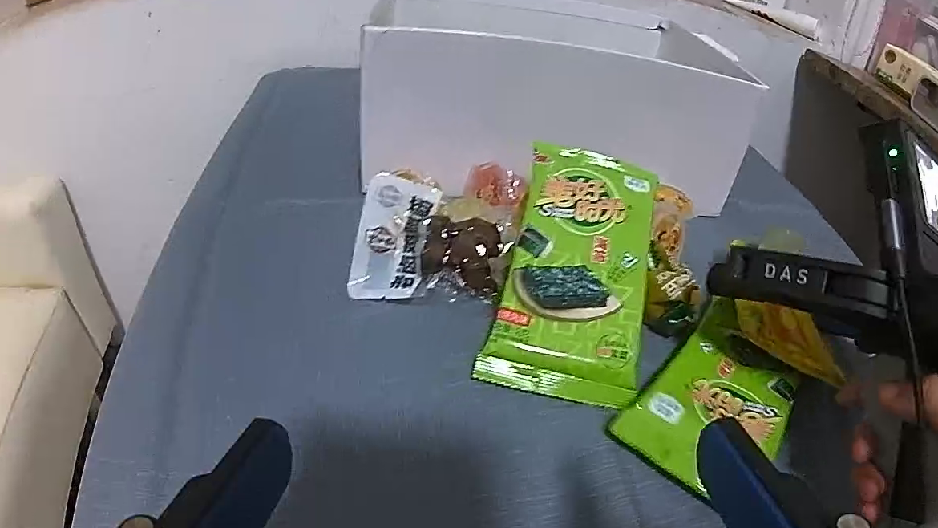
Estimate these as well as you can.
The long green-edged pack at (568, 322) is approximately 7.0 centimetres in width.
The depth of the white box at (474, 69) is 28.1 centimetres.
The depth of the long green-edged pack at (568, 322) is 23.5 centimetres.
